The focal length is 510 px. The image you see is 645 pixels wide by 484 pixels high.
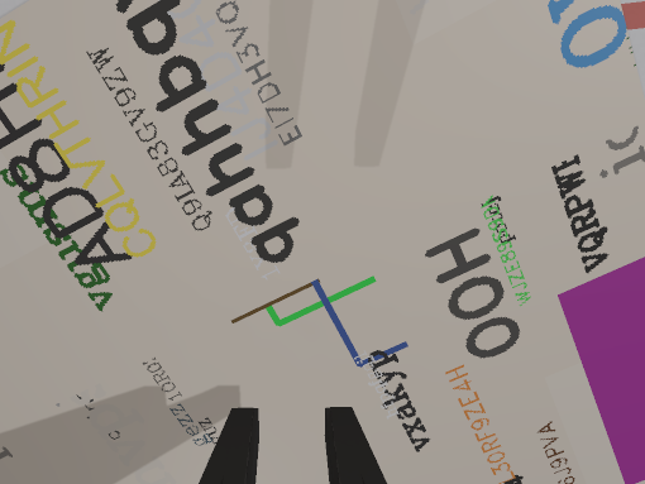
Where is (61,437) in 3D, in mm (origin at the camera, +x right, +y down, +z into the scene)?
(-69, 52, 129)

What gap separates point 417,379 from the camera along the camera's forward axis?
0.427 feet

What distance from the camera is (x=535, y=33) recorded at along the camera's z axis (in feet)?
0.348

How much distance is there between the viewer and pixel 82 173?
4.25 inches

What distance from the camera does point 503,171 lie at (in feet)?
0.376

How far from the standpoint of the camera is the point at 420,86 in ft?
0.353

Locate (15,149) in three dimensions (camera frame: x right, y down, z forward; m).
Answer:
(-0.065, -0.020, 0.105)

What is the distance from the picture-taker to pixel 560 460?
0.464ft

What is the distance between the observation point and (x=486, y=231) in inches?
4.67

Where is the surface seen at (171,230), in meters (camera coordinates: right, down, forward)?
(-0.034, -0.002, 0.113)

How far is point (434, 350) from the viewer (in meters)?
0.128

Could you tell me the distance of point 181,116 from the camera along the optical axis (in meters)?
0.106

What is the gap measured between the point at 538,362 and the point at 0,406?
0.138 m
